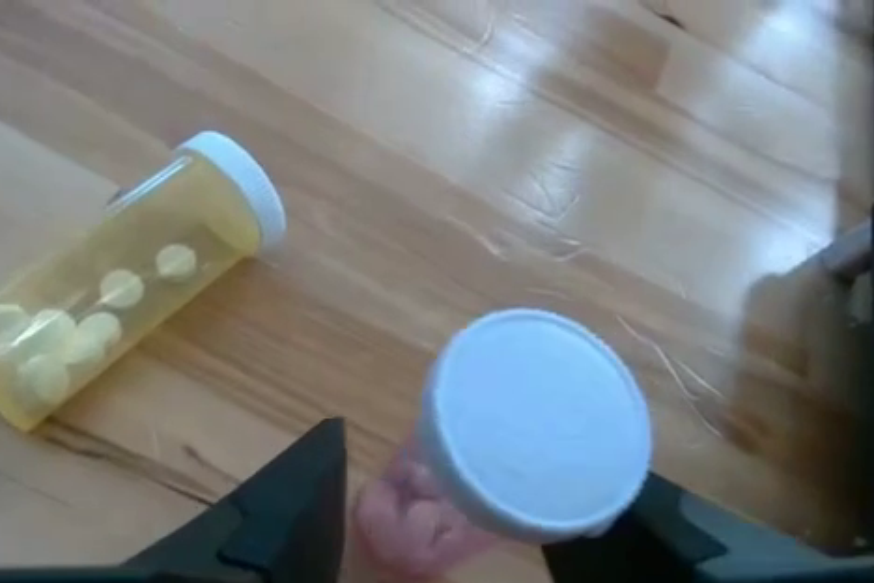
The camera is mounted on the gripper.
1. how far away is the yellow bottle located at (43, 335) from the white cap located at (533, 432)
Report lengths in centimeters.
8.9cm.
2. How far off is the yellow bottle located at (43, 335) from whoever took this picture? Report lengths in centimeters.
10.8cm.
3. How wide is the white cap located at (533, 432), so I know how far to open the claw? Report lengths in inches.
1.0in.
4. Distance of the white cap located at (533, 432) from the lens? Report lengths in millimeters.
63mm.
